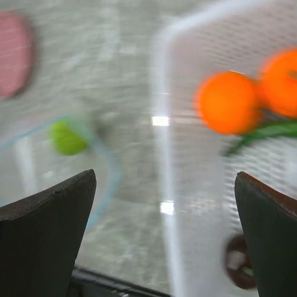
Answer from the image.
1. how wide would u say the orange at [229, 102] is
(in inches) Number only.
2.9
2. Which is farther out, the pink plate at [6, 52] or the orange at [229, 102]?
pink plate
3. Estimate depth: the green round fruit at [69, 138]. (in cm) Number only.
42.9
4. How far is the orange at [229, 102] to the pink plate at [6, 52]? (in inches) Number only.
22.6
